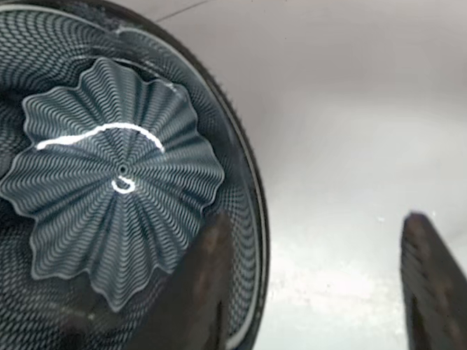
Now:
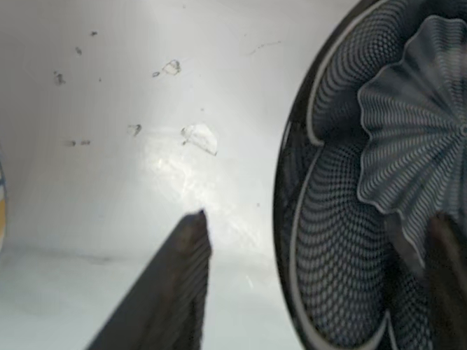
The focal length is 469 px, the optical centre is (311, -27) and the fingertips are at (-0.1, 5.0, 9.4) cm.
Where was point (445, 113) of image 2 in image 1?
[103, 165]
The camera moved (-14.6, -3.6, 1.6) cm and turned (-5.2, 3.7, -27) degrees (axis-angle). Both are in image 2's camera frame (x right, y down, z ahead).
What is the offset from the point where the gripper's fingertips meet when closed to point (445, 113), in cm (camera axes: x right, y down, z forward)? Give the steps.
In image 1: (103, 165)
Lens distortion: small
With the camera's turn undone = (103, 165) rotated by (5.2, -3.7, 27) degrees = (15, 2)
Parallax in x = 15 − 445 = -430 px
Pixels from centre = 15 − 311 = -296 px
Depth = (focal length × move right − pixels from centre × move ahead) / parallax = (469 × (-14.6) − (-296) × 1.6) / (-430) = (-6847.4 − (-473.6)) / (-430) = -6373.8 / (-430) = 14.8 cm
Right of the camera ≈ 4.3 cm
Down from the camera ≈ 4.1 cm
Offset = (right, down, depth) − fingertips = (4.3, 4.1, 14.8) − (-0.1, 5.0, 9.4) = (4.4, -0.9, 5.4) cm
Between the fingers? no
